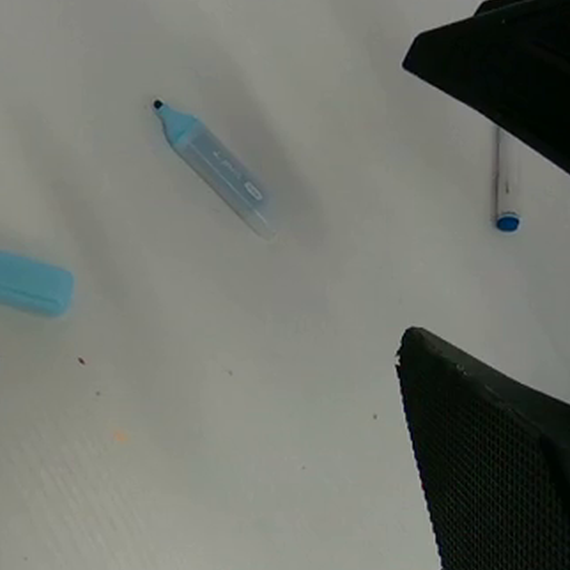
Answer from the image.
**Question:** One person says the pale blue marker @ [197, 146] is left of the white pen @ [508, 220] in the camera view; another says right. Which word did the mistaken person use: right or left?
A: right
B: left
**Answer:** A

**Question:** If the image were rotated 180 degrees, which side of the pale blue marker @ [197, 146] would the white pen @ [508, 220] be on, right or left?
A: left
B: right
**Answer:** A

